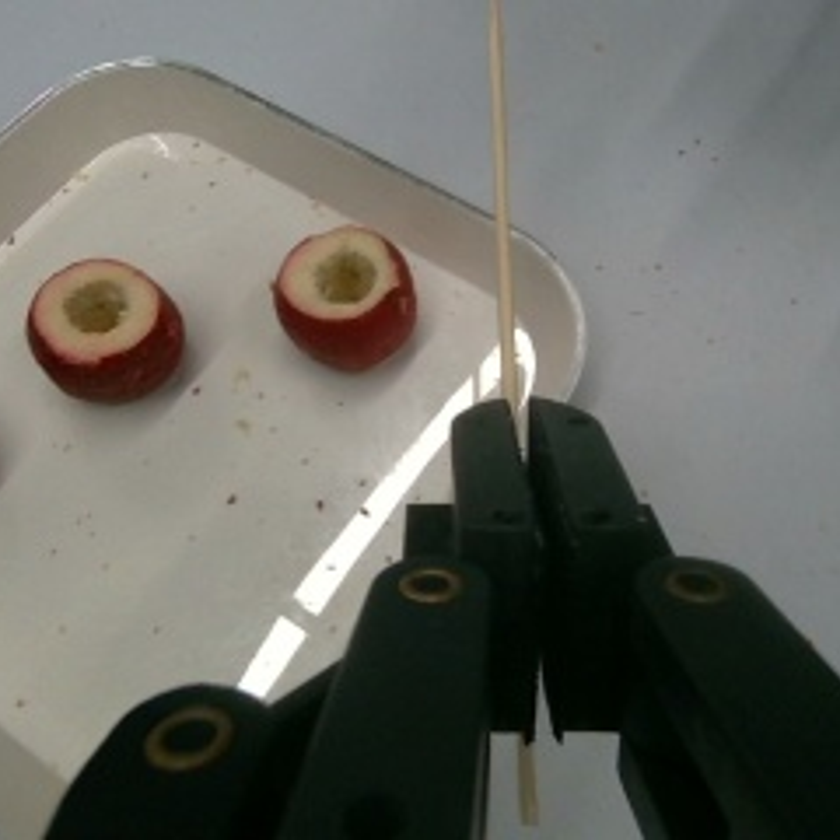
I need to know whether the red fruit at (344, 288) is narrow enough for fingers that open to 2 inches. Is it? Answer yes or no.

yes

The direction from the white tray at (159, 547) to the red fruit at (344, 288) in the image: down or up?

up

Taking the red fruit at (344, 288) as the fixed target, in which direction, right or left, must the white tray at (159, 547) travel within the frame?

right

